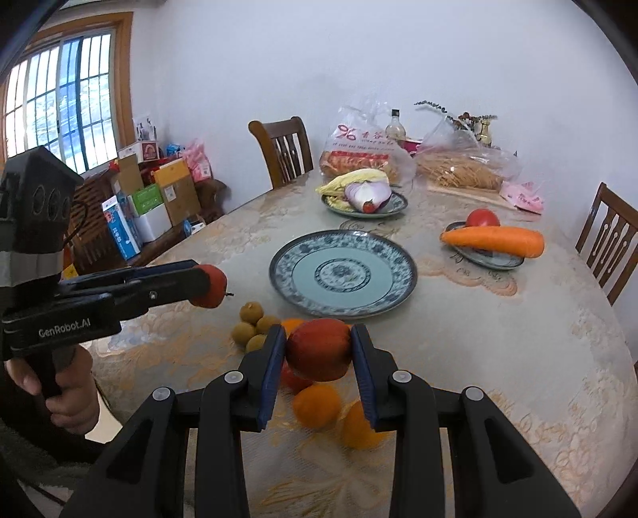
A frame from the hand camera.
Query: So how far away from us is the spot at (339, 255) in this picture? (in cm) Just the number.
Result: 33.1
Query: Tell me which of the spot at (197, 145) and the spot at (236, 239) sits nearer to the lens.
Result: spot at (236, 239)
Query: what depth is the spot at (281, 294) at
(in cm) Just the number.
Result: 26.0
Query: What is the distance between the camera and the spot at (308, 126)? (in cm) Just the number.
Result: 121.3
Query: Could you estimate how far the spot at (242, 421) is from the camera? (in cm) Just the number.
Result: 6.2
